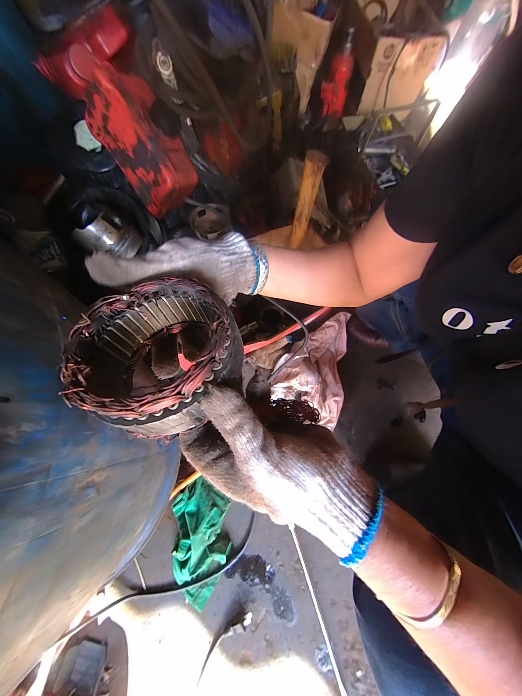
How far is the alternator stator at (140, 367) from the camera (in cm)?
18.3
